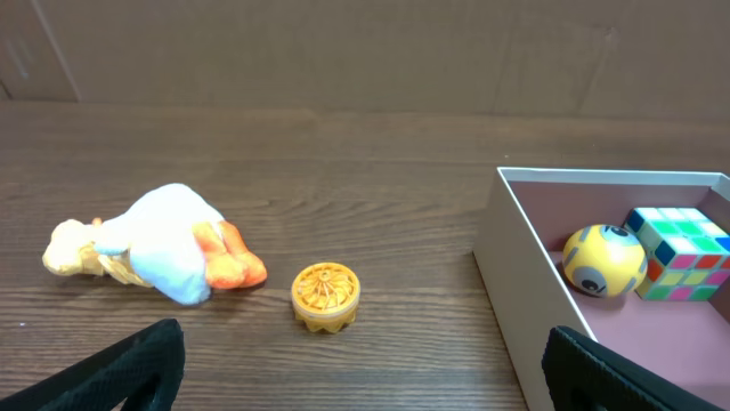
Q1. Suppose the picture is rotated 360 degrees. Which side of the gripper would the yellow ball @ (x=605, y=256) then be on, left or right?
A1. Right

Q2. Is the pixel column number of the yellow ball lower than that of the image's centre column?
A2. No

